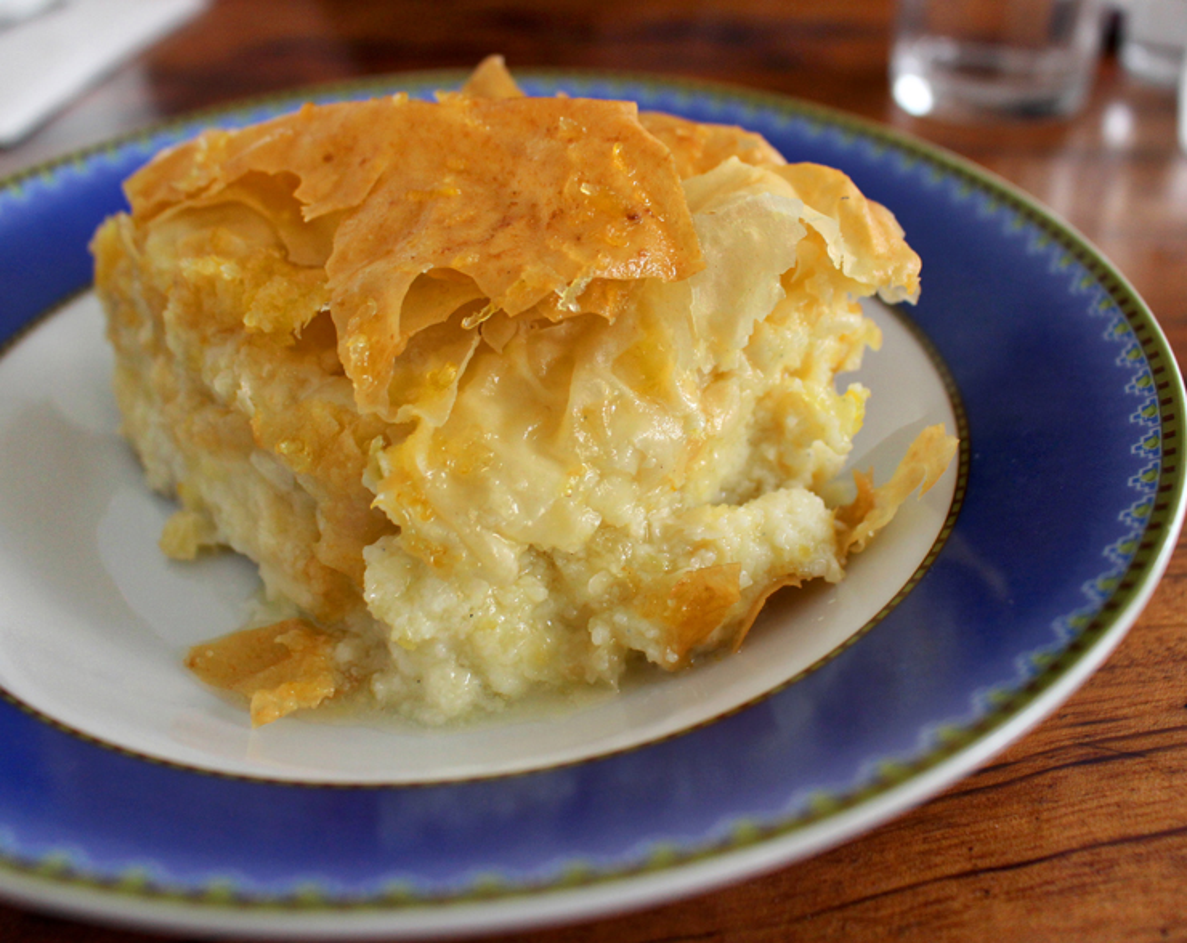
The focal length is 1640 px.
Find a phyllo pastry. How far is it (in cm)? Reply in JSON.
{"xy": [499, 387], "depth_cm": 22.4}
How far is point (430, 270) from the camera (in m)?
0.223
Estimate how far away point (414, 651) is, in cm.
22.8
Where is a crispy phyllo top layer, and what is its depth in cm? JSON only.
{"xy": [445, 210], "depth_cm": 22.9}
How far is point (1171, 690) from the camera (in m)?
0.227
